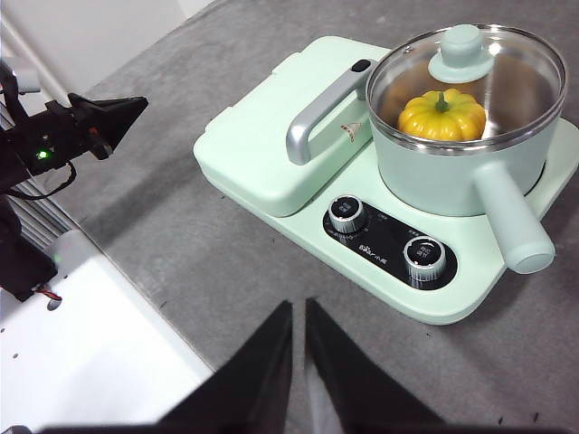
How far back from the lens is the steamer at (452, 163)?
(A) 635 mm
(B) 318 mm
B
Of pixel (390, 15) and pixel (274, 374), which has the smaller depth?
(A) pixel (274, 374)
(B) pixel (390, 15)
A
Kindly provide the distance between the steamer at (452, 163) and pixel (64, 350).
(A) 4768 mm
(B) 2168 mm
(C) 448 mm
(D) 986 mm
C
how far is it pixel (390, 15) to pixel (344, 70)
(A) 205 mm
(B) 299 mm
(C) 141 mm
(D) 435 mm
B
